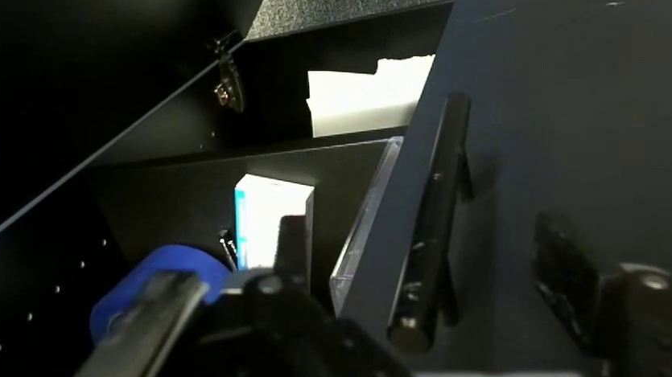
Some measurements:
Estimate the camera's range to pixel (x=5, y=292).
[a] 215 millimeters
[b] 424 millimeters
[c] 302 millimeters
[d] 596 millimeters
[b]
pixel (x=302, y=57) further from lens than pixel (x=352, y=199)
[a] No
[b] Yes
[b]
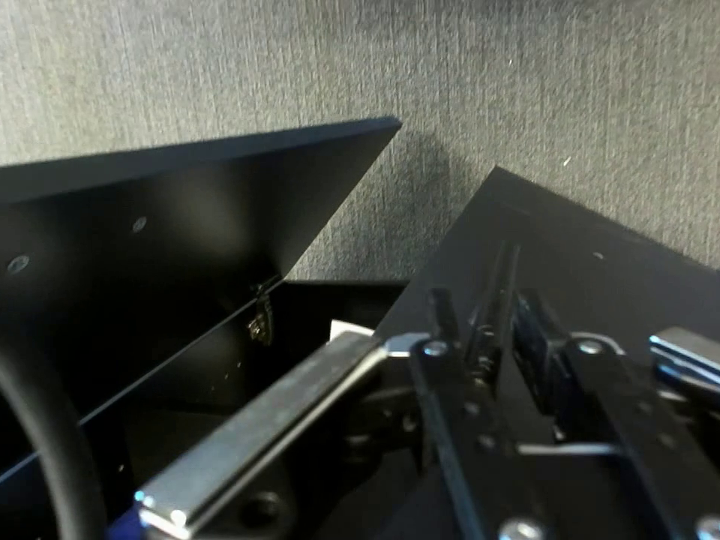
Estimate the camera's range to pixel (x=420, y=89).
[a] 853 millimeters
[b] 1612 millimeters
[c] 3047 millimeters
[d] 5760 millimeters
[a]
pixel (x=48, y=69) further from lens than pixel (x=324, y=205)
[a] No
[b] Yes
[b]
